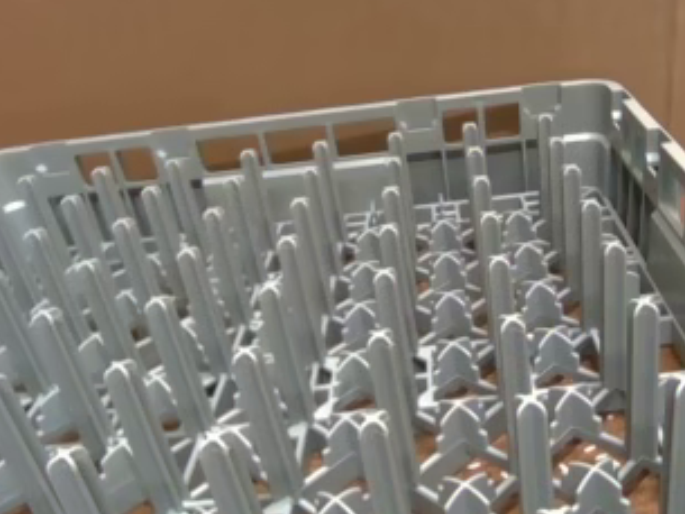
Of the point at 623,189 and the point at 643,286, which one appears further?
the point at 623,189

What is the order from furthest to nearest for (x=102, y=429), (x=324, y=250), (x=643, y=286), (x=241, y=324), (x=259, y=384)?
(x=324, y=250), (x=241, y=324), (x=643, y=286), (x=102, y=429), (x=259, y=384)

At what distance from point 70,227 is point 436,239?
288 mm

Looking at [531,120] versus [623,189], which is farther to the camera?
[531,120]

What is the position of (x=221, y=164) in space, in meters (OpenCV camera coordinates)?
(-0.094, -0.073, 0.616)

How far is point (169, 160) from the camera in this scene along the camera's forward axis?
1.981 ft

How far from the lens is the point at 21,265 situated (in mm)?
579

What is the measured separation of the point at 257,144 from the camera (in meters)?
0.60

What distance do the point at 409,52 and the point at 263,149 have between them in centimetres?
13.7

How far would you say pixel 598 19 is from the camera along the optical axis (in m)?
0.54

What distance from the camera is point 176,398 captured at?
37.8cm

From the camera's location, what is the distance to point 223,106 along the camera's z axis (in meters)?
0.63

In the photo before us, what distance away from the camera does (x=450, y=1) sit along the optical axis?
55.6cm

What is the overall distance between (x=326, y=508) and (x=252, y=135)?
0.37 meters

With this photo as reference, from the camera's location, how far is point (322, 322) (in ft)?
1.49

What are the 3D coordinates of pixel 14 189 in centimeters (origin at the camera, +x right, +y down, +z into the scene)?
(-25.0, -5.0, 62.0)

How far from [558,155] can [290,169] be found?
20.8 centimetres

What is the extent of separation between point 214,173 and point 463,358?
0.31 meters

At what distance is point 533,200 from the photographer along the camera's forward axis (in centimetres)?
55.6

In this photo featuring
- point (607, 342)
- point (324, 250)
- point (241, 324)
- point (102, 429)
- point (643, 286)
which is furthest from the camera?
point (324, 250)

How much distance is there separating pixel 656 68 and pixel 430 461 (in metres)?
0.39

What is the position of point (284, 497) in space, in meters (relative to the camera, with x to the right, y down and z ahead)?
(-0.025, 0.106, 0.323)
